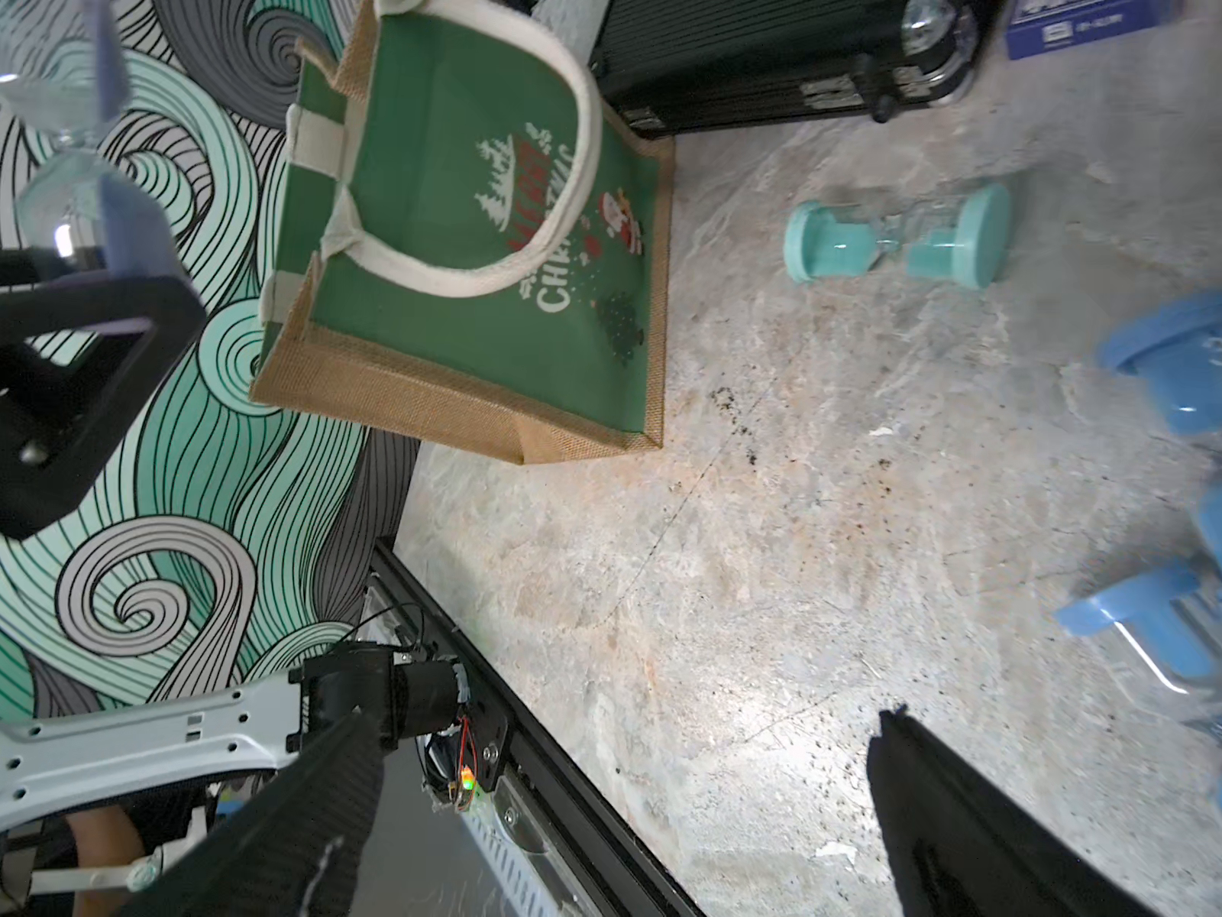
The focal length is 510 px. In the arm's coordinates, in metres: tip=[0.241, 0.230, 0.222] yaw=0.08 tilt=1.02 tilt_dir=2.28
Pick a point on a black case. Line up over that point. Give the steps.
Black case: pixel (696, 65)
Spot straight below the gripper: (934, 672)
Offset right in the picture ≈ -0.069 m
Offset up in the picture ≈ 0.359 m
Picture right, in the arm's axes = (cos(yaw), sin(yaw)) = (cos(0.08), sin(0.08)) = (0.997, 0.080)
Picture up, in the arm's axes = (-sin(yaw), cos(yaw)) = (-0.080, 0.997)
Move = offset right * picture right + offset up * picture up = -0.069 * (0.997, 0.080) + 0.359 * (-0.080, 0.997) = (-0.098, 0.352) m
Goal = tip + move = (0.241, 0.230) + (-0.098, 0.352) = (0.143, 0.582) m
Distance to move = sqrt((-0.098)^2 + 0.352^2) = 0.365 m
Already lined up (within 0.02 m)? 0.365 >= 0.02, so no
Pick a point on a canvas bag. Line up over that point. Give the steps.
Canvas bag: pixel (467, 288)
Spot straight below the gripper: (934, 672)
Offset right in the picture ≈ -0.131 m
Offset up in the picture ≈ 0.166 m
Picture right, in the arm's axes = (cos(yaw), sin(yaw)) = (cos(0.08), sin(0.08)) = (0.997, 0.080)
Picture up, in the arm's axes = (-sin(yaw), cos(yaw)) = (-0.080, 0.997)
Move = offset right * picture right + offset up * picture up = -0.131 * (0.997, 0.080) + 0.166 * (-0.080, 0.997) = (-0.144, 0.155) m
Goal = tip + move = (0.241, 0.230) + (-0.144, 0.155) = (0.097, 0.385) m
Distance to move = sqrt((-0.144)^2 + 0.155^2) = 0.212 m
Already lined up (within 0.02 m)? 0.212 >= 0.02, so no
